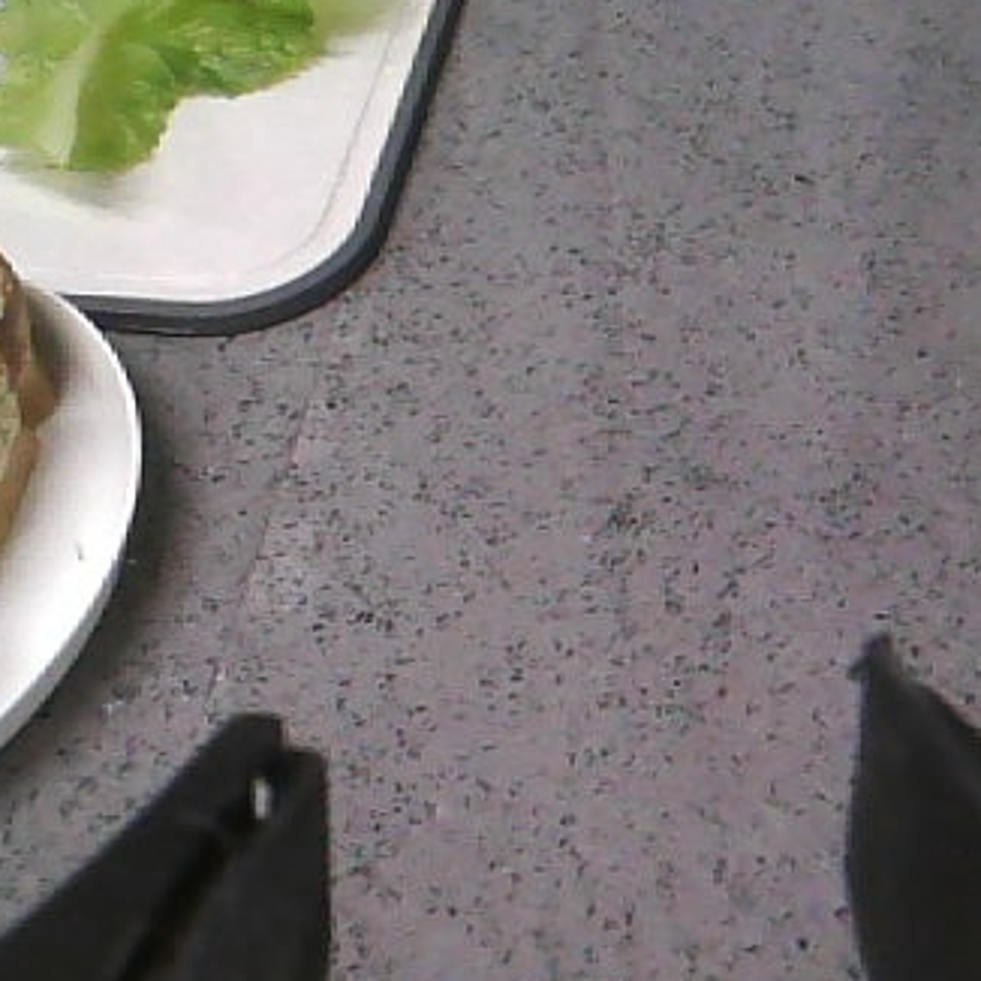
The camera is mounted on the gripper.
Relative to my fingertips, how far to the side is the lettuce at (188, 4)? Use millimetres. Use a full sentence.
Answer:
Centering the tool tip on the lettuce at (188, 4) calls for a sideways translation of 118 mm left.
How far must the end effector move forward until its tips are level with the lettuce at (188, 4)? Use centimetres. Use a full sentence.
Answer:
Only counting the approach direction, the lettuce at (188, 4) is forward of the fingertip plane by 37.6 cm.
